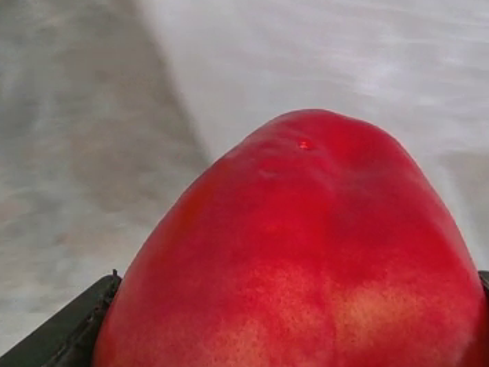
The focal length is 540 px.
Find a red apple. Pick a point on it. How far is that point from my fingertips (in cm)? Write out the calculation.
Where the fingertips would meet: pixel (296, 303), depth ≈ 9.6 cm
Red apple: pixel (298, 293), depth ≈ 6.6 cm
Forward = object depth − fingertip depth = 6.6 − 9.6 = -3.0 cm
Right of the fingertips ≈ 0.0 cm
Down from the fingertips ≈ -1.1 cm
Straight-line distance = √(forward² + right² + down²) = √((-3.0)² + 0.0² + (-1.1)²) = 3.2 cm
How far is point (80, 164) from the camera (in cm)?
27.8
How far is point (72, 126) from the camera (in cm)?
28.5
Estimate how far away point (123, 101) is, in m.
0.302
